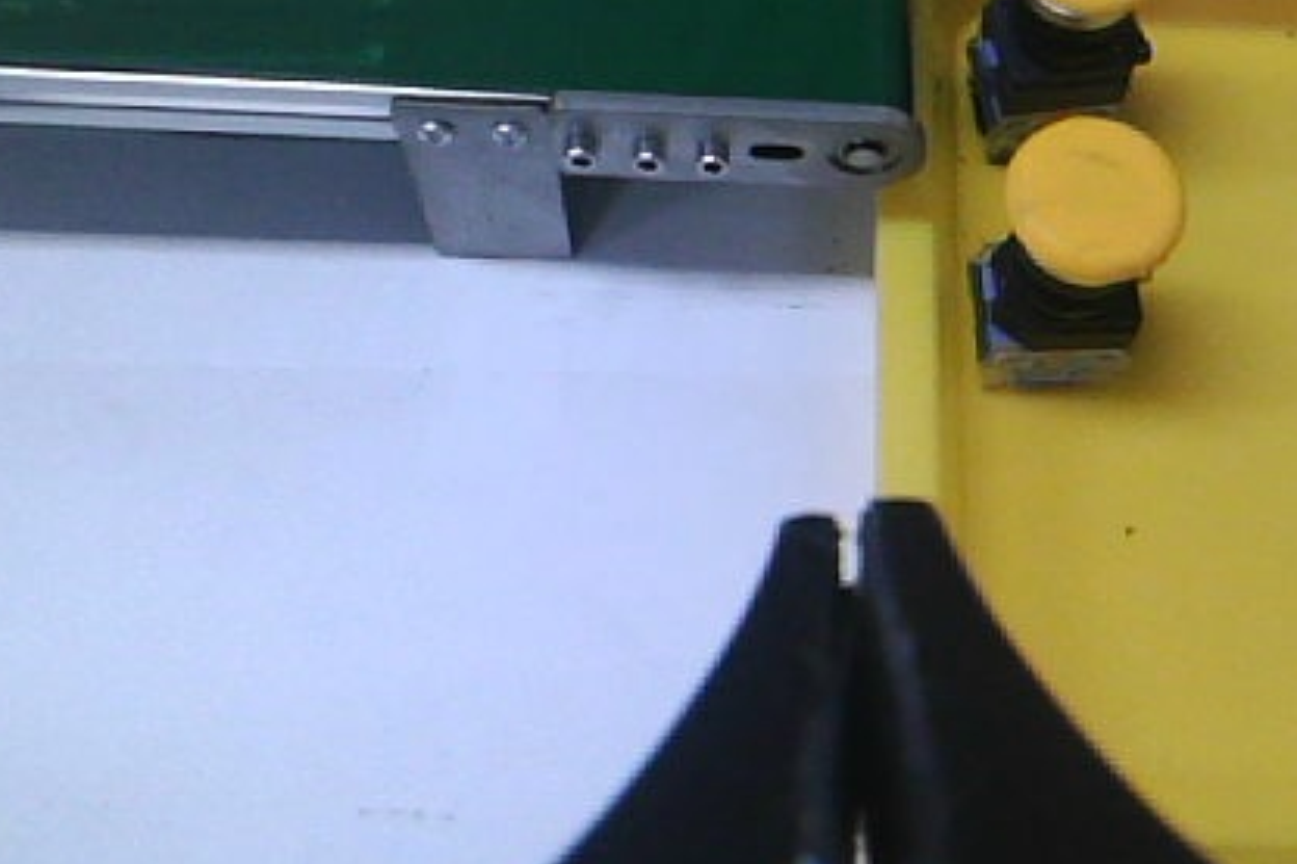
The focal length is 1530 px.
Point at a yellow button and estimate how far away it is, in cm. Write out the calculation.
Location: (1089, 191)
Edge pixels: (1008, 201), (1183, 201)
Span in the image = 1183 - 1008 = 175 px
Actual span ≈ 3.6 cm
Depth = focal length × actual span / span in the image = 1530 × 3.6 / 175 = 31.5 cm
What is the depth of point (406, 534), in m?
0.348
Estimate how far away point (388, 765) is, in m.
0.323
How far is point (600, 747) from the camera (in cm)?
32.8
